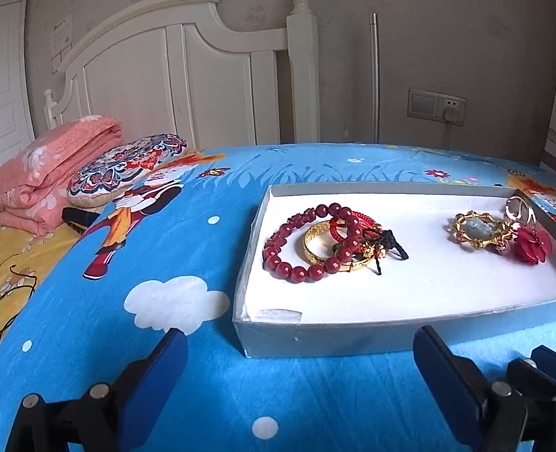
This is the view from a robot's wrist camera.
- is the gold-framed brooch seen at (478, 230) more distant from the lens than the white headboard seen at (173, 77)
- no
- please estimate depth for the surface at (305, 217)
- 24.9 centimetres
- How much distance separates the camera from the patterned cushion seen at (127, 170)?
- 61.6 centimetres
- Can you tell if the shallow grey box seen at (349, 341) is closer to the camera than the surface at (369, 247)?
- yes
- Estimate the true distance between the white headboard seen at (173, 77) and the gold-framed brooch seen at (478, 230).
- 102.8 centimetres
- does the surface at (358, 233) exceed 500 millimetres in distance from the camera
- no
